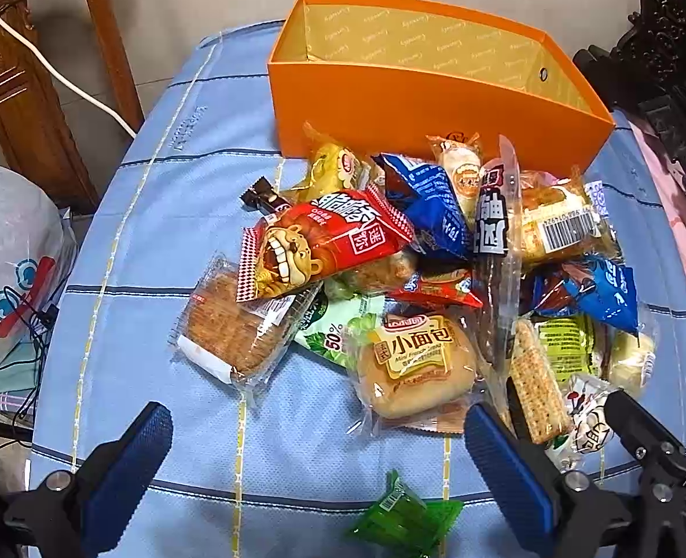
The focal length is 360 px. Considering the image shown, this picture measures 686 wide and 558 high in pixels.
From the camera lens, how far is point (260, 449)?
22.7 cm

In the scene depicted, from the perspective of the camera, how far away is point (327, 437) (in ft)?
0.766

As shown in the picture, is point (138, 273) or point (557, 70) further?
point (557, 70)

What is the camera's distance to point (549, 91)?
0.364 m

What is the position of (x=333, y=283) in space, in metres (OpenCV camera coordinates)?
(-0.007, 0.003, 0.270)

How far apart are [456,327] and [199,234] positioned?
0.234 meters

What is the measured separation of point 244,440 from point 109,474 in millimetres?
183

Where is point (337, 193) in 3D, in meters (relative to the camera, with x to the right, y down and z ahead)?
(-0.003, -0.063, 0.255)

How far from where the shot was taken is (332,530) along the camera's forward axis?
20.2cm

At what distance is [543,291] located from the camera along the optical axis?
230mm

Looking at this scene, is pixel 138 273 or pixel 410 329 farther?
pixel 138 273

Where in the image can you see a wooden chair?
[32,70]

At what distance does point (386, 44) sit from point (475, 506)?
1.712ft

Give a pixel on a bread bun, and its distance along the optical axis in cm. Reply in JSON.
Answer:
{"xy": [414, 365], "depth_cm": 18.6}

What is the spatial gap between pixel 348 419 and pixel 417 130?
0.824 feet

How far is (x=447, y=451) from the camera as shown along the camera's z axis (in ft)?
0.752

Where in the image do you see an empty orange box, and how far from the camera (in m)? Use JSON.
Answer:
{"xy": [432, 99], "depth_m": 0.267}

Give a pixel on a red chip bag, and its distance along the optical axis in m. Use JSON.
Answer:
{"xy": [322, 244], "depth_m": 0.211}

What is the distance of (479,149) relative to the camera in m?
0.287

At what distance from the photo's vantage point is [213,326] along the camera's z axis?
22.1cm

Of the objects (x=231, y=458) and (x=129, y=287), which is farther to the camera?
(x=129, y=287)

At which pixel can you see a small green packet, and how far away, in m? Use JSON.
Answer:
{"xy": [403, 520], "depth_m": 0.194}

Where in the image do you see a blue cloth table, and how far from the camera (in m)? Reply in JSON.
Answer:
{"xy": [148, 250], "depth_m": 0.298}
